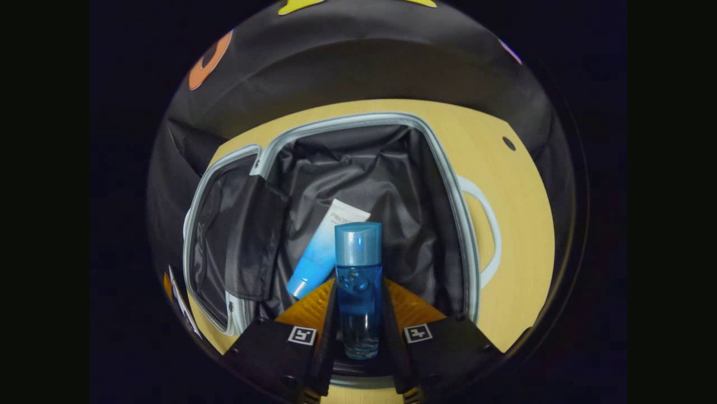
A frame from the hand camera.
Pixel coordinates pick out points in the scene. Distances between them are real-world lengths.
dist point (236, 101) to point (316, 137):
34.0 centimeters.
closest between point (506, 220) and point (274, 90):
Point (506, 220).
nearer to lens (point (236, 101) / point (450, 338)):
Point (450, 338).
